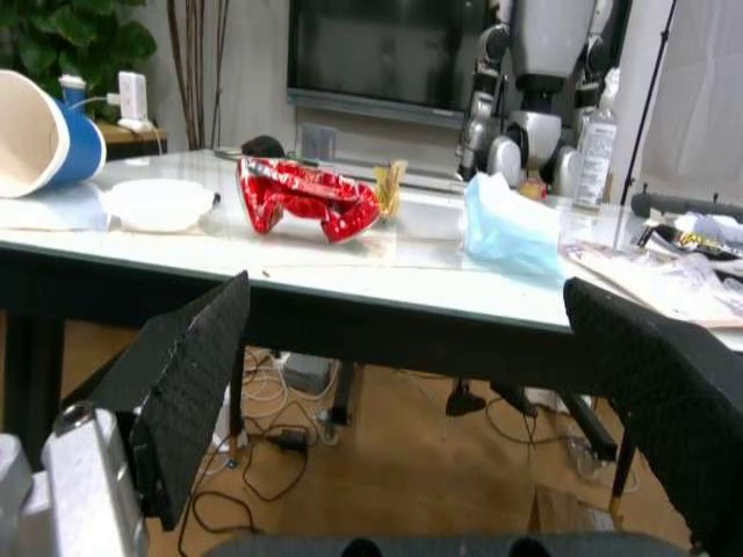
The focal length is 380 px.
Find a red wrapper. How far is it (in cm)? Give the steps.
Pixel: (304, 197)
Endpoints: (242, 192), (380, 210)
Size in the image = sqrt((380 - 242)^2 + (210 - 192)^2) = 139 px
True size: about 12.0 cm
Distance = focal length * true size / size in the image = 380 * 12.0 / 139 = 32.8 cm
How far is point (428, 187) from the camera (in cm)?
73.9
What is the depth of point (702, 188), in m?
1.649
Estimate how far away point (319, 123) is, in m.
2.551
